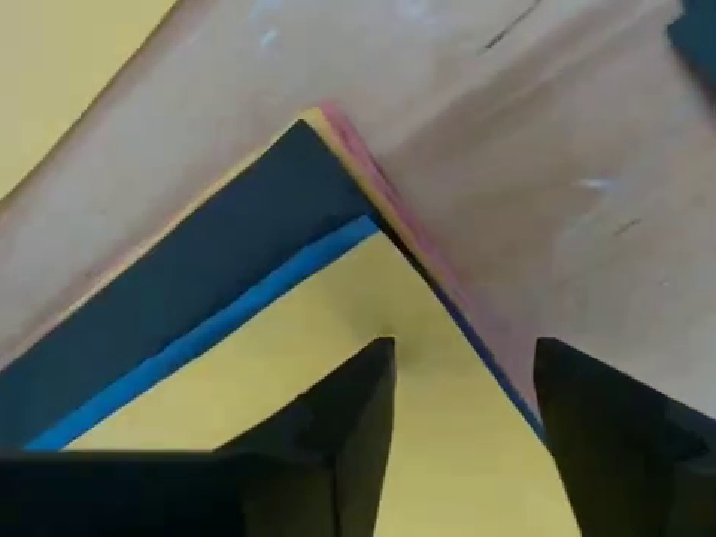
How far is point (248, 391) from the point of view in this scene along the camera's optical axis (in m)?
0.13

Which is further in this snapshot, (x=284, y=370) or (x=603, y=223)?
(x=284, y=370)

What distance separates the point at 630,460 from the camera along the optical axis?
64mm

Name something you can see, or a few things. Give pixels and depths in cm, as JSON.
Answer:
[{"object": "top yellow sheet", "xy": [418, 299], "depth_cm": 11.2}]

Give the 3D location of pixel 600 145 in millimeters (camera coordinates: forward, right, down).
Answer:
(98, 52, -26)

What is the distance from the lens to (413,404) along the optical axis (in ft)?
0.40

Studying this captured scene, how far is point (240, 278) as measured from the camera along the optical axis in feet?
0.39

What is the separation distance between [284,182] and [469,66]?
0.156 feet

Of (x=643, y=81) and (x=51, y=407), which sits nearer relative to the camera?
(x=643, y=81)

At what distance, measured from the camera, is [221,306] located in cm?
12.2

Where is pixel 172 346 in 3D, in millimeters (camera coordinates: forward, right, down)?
(130, -48, 20)

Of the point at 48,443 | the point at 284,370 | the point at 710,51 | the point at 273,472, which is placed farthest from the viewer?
the point at 48,443

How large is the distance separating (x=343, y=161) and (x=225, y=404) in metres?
0.07

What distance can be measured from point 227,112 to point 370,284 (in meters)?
0.05

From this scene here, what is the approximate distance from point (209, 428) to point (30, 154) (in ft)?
0.28

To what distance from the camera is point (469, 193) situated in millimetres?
108

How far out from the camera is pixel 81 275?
0.14 metres

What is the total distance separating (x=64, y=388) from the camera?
0.14 meters
